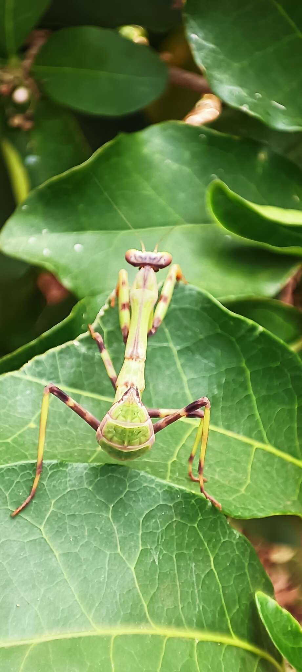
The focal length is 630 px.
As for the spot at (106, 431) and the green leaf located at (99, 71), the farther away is the green leaf located at (99, 71).
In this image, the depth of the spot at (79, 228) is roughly 105 millimetres.
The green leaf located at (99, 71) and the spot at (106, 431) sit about 67 millimetres from each other.
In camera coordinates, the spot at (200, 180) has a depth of 108 millimetres.
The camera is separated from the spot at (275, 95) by 103 millimetres.
